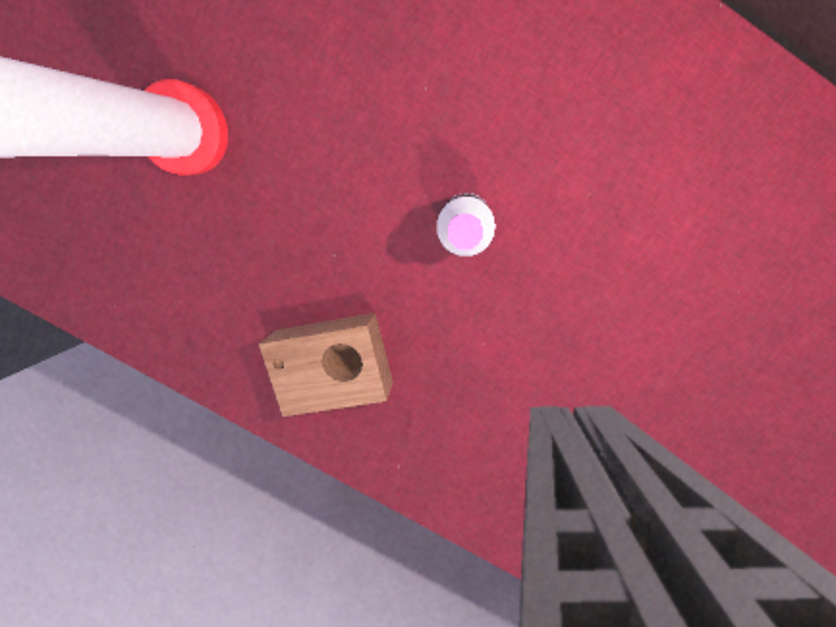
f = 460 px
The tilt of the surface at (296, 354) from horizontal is 0°.
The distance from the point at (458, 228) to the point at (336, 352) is 24 cm.
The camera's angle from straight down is 18°.
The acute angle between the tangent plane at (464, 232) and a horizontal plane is 0°.
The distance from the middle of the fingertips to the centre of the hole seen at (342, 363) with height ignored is 21 cm.
